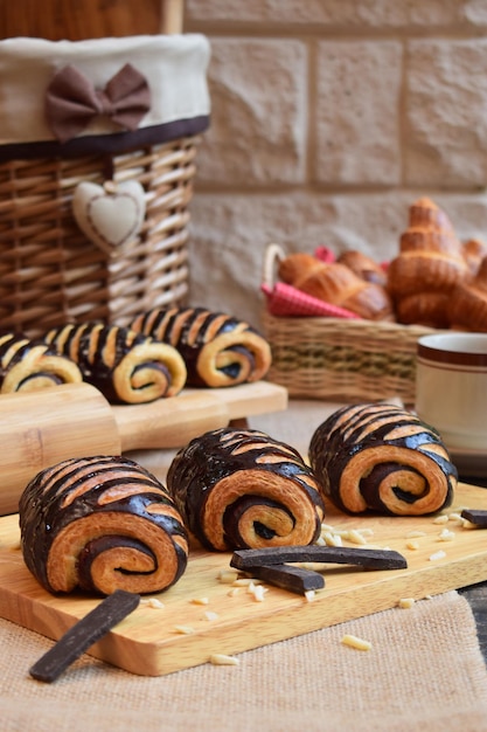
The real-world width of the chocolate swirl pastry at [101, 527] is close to 7.0 cm.
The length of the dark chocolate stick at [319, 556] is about 9.0 cm.
